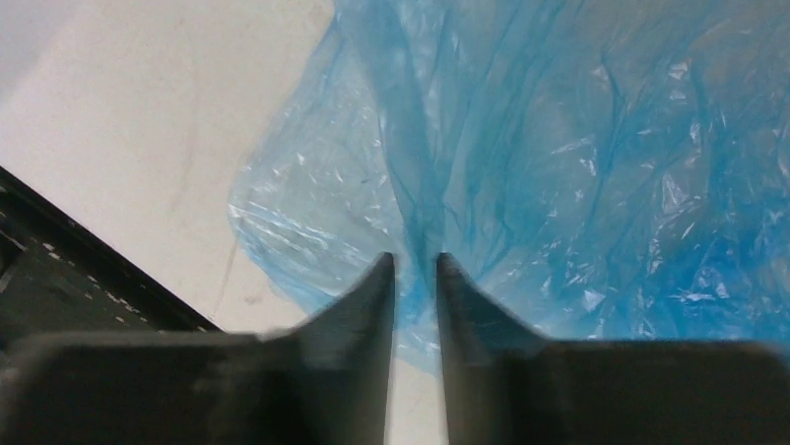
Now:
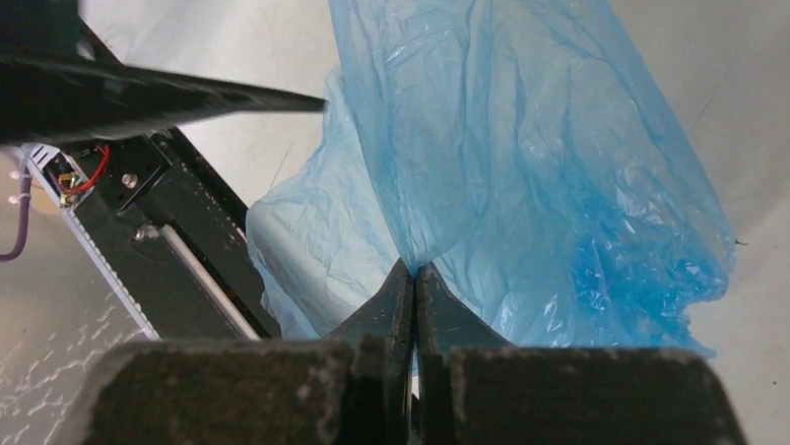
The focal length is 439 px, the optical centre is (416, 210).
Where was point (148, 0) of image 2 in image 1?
out of view
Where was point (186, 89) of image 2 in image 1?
moved
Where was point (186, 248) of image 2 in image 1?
hidden
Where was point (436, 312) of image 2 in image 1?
on the gripper
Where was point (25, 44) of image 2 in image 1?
moved
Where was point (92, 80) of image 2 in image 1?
moved
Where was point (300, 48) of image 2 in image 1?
[229, 16]
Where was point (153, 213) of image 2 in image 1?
[13, 341]
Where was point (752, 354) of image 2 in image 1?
out of view
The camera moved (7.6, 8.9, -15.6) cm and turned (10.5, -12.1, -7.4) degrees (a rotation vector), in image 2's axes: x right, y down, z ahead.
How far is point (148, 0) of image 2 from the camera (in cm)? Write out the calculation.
In image 1: out of view, so can't triangulate
Estimated depth ~ 47.7 cm
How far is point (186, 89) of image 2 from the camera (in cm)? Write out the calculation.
In image 1: it moved, so can't triangulate
Estimated depth ~ 11.4 cm
